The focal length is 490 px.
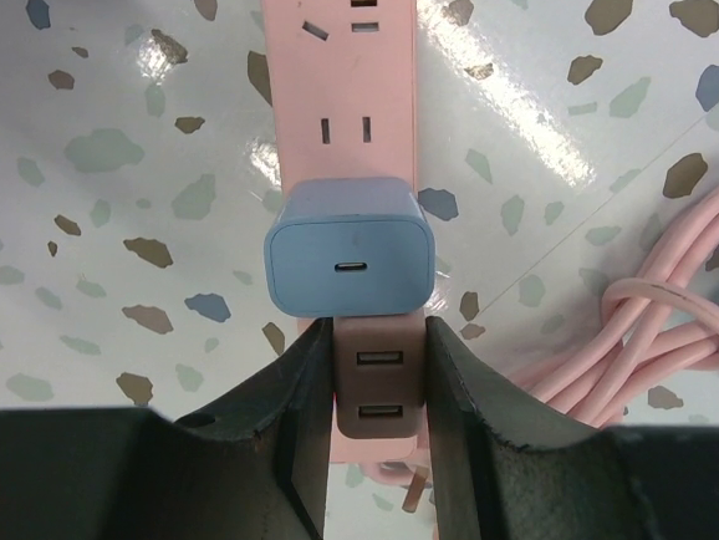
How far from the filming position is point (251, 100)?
0.17 m

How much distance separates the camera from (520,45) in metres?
0.17

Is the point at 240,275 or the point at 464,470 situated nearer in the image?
the point at 464,470

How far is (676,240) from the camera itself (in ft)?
0.57

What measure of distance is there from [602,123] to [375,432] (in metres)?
0.14

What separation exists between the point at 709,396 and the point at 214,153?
248 mm

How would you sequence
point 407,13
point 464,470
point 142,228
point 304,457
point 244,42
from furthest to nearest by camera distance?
point 142,228, point 244,42, point 407,13, point 304,457, point 464,470

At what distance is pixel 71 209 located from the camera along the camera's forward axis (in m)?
0.19

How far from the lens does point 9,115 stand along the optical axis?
0.579 ft

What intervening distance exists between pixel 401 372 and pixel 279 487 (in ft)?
0.24

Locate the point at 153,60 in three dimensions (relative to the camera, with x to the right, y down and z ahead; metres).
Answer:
(-0.070, -0.071, 0.169)

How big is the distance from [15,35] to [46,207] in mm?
59

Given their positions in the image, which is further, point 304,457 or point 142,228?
point 142,228

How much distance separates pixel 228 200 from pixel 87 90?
59 mm

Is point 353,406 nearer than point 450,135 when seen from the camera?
Yes

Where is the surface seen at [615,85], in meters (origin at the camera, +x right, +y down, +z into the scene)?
(0.091, -0.066, 0.169)

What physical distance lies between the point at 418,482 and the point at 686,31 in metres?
0.20

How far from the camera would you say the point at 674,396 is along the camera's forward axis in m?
0.23

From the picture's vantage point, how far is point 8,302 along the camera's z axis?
207 millimetres

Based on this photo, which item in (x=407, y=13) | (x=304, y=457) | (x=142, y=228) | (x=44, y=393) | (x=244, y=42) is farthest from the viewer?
(x=44, y=393)

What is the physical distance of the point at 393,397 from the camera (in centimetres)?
13.7

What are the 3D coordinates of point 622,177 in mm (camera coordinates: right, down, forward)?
(101, -36, 183)

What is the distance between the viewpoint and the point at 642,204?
187 mm
